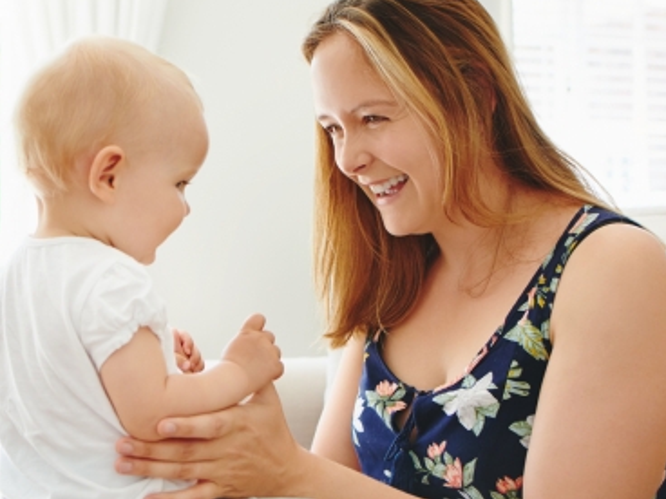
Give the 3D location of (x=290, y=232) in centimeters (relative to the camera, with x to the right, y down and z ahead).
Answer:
(-14, -6, 394)

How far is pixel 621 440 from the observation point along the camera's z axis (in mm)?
1233

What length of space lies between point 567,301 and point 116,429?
1.66 feet

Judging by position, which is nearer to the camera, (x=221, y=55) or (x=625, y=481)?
(x=625, y=481)

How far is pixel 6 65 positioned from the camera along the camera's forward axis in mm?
3545

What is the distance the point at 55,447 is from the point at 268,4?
2.88m

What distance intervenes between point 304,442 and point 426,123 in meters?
1.06

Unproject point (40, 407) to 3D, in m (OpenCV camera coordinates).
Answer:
(-0.31, 0.17, 1.21)

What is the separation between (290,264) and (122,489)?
275cm

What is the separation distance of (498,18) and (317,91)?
6.96 feet

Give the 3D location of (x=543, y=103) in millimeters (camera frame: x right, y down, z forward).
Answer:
(754, -527, 4305)

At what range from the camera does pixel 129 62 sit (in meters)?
1.29

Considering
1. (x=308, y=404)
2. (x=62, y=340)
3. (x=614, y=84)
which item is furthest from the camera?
(x=614, y=84)

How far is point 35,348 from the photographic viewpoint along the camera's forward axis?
121cm

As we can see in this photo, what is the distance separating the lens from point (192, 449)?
47.0 inches

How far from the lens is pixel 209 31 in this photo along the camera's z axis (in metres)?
3.81

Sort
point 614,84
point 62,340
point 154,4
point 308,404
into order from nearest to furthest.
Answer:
1. point 62,340
2. point 308,404
3. point 154,4
4. point 614,84

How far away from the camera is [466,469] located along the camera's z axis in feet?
4.51

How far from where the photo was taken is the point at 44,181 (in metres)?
1.29

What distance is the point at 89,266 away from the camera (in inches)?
48.2

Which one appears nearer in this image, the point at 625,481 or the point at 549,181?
the point at 625,481

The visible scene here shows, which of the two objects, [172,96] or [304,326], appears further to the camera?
[304,326]

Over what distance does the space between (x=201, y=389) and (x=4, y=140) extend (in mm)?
1691
